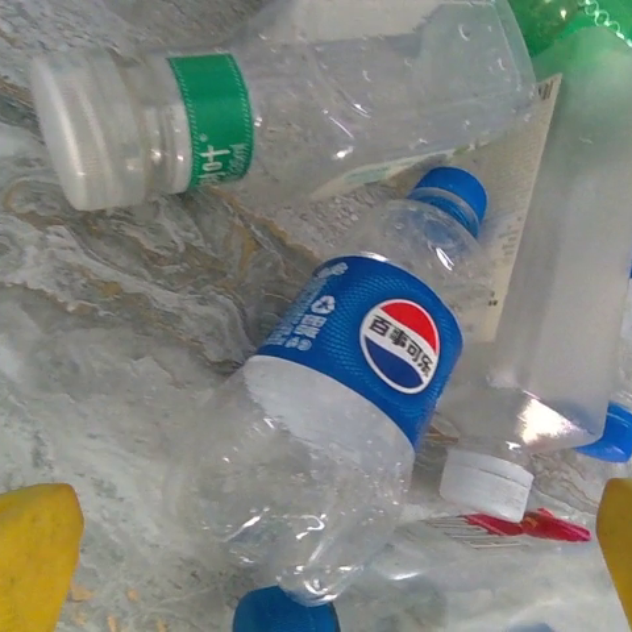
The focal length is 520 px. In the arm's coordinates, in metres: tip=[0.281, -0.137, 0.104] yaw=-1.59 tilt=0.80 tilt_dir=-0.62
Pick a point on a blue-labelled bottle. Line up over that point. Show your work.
Blue-labelled bottle: at (291, 474)
Going straight down, the gripper lands at: (265, 488)
Gap right in the picture ≈ 0.006 m
Gap up in the picture ≈ 0.003 m
Picture right, in the arm's axes = (cos(yaw), sin(yaw)) = (cos(-1.59), sin(-1.59)) = (-0.019, -1.000)
Picture up, in the arm's axes = (-sin(yaw), cos(yaw)) = (1.000, -0.019)
Move = gap right × picture right + gap up × picture up = 0.006 × (-0.019, -1.000) + 0.003 × (1.000, -0.019) = (0.003, -0.006) m
Goal = tip + move = (0.281, -0.137) + (0.003, -0.006) = (0.284, -0.143) m
Length of the move = √(0.003² + (-0.006)²) = 0.007 m
Already lined up (within 0.02 m)? 0.007 < 0.02, so yes
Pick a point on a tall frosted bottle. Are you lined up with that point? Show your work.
Tall frosted bottle: at (540, 400)
Going straight down, the gripper lands at: (265, 488)
Gap right in the picture ≈ 0.097 m
Gap up in the picture ≈ 0.022 m
Picture right, in the arm's axes = (cos(yaw), sin(yaw)) = (cos(-1.59), sin(-1.59)) = (-0.019, -1.000)
Picture up, in the arm's axes = (-sin(yaw), cos(yaw)) = (1.000, -0.019)
Move = gap right × picture right + gap up × picture up = 0.097 × (-0.019, -1.000) + 0.022 × (1.000, -0.019) = (0.020, -0.097) m
Goal = tip + move = (0.281, -0.137) + (0.020, -0.097) = (0.301, -0.234) m
Length of the move = √(0.020² + (-0.097)²) = 0.099 m
Lined up (within 0.02 m)? 0.099 ≥ 0.02, so no
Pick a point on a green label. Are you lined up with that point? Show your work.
Green label: at (215, 98)
Going straight down, the gripper lands at: (265, 488)
Gap right in the picture ≈ -0.015 m
Gap up in the picture ≈ 0.099 m
Picture right, in the arm's axes = (cos(yaw), sin(yaw)) = (cos(-1.59), sin(-1.59)) = (-0.019, -1.000)
Picture up, in the arm's axes = (-sin(yaw), cos(yaw)) = (1.000, -0.019)
Move = gap right × picture right + gap up × picture up = -0.015 × (-0.019, -1.000) + 0.099 × (1.000, -0.019) = (0.099, 0.013) m
Goal = tip + move = (0.281, -0.137) + (0.099, 0.013) = (0.380, -0.124) m
Length of the move = √(0.099² + 0.013²) = 0.100 m
Lined up (within 0.02 m)? 0.100 ≥ 0.02, so no
